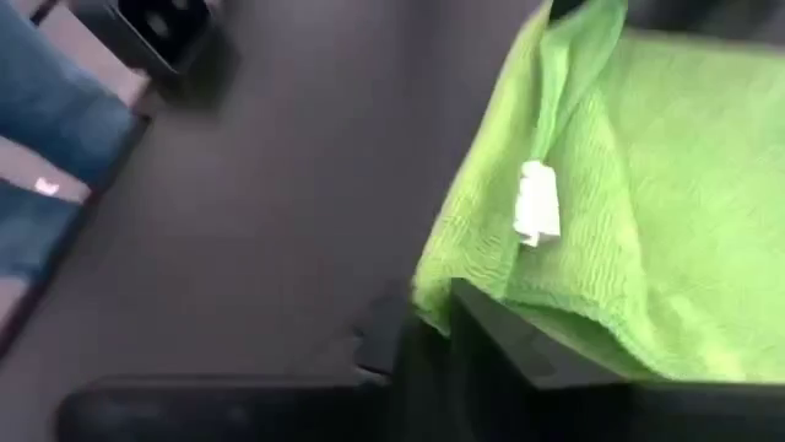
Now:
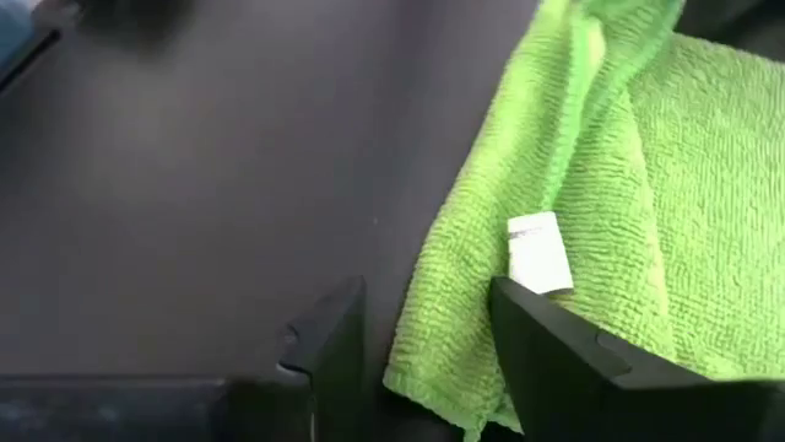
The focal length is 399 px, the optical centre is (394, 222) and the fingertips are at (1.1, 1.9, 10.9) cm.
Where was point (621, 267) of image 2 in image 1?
[598, 230]
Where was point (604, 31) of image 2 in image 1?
[569, 49]
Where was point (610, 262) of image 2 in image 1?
[589, 225]
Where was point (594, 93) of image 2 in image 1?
[566, 94]
